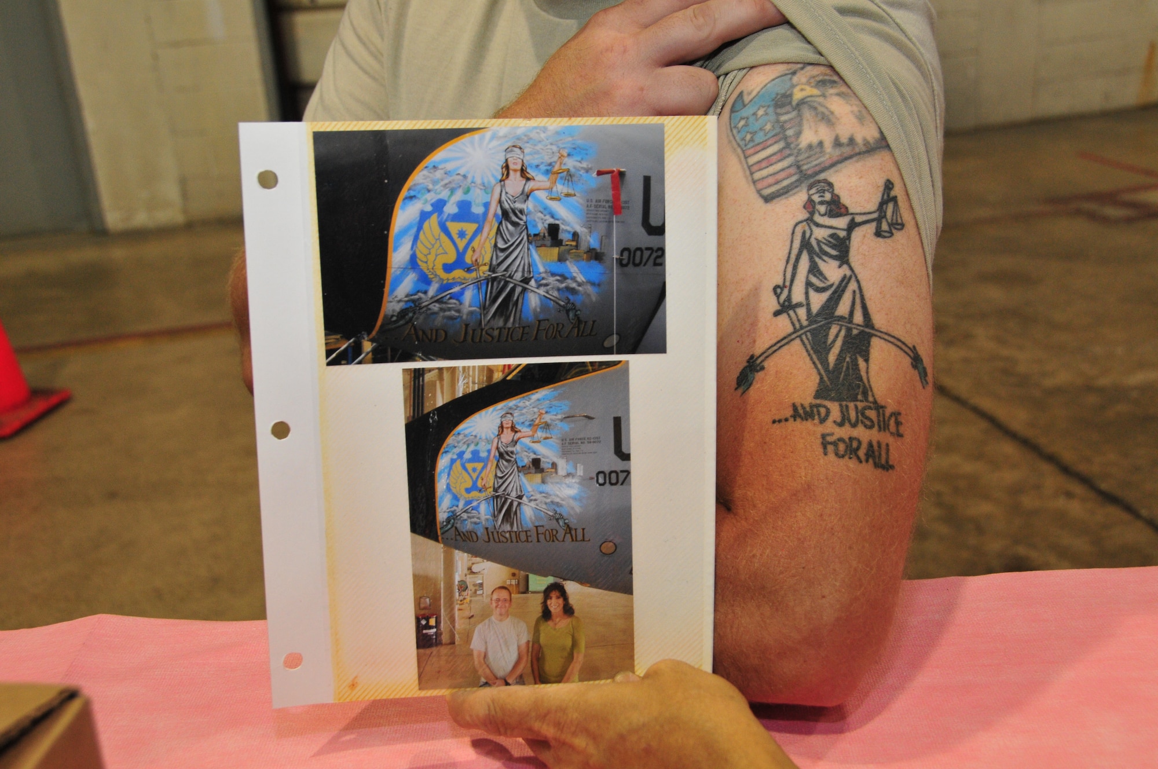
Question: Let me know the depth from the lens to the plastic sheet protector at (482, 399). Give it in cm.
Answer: Approx. 53.4 centimeters

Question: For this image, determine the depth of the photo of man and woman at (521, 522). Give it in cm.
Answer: Approx. 53.9 centimeters

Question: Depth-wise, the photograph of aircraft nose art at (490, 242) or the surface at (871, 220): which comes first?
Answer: The photograph of aircraft nose art at (490, 242)

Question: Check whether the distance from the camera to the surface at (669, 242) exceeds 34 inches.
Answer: No

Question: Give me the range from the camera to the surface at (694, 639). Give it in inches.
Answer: Approx. 21.8 inches

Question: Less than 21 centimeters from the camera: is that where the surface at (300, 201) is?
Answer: No

